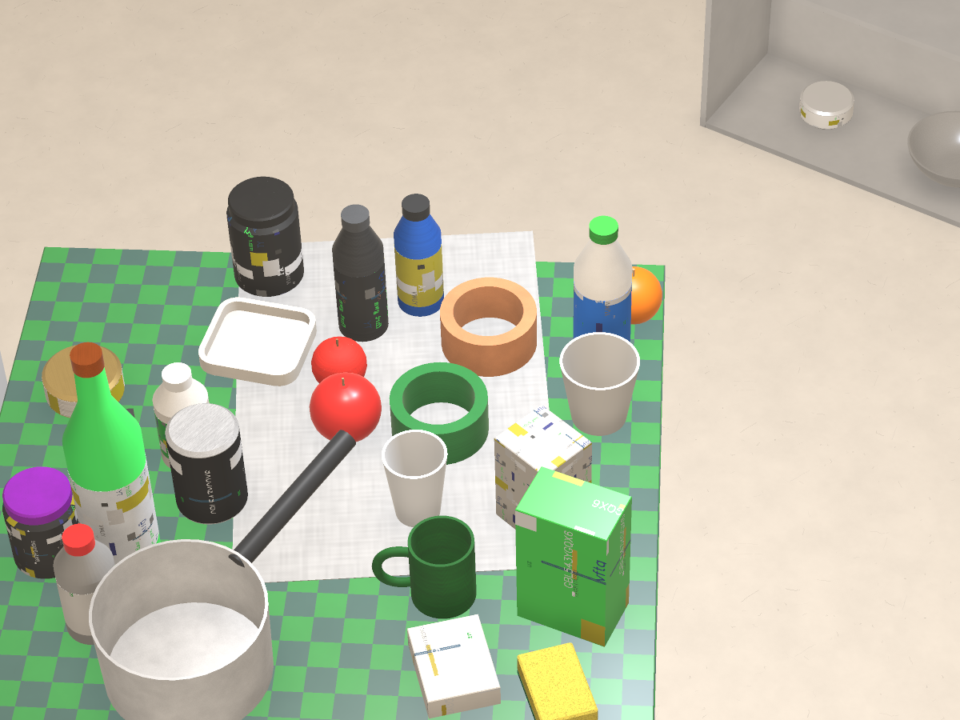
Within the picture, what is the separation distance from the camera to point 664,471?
3585mm

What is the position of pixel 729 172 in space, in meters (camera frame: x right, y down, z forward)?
(0.389, -0.293, 4.014)

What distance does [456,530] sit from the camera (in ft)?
8.296

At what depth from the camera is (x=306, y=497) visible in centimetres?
251.6

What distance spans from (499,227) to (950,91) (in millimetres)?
746

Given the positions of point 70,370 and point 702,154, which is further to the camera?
point 702,154

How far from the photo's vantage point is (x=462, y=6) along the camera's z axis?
4317mm

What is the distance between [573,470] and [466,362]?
0.263m

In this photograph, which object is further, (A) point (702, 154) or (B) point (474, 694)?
(A) point (702, 154)

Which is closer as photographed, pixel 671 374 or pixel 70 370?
pixel 70 370

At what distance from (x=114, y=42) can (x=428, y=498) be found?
6.232 ft

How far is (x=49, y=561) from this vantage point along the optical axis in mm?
2557

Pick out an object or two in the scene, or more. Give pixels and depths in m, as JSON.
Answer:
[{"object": "jar", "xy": [265, 237], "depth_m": 2.783}, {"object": "cup", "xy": [599, 381], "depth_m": 2.726}]

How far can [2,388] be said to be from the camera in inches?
121.41

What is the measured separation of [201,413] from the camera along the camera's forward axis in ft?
8.483

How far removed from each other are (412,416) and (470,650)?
0.340 m

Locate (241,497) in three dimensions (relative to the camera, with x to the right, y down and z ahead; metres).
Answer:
(-0.244, 0.140, 2.622)

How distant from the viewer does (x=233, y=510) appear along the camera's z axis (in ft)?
8.601
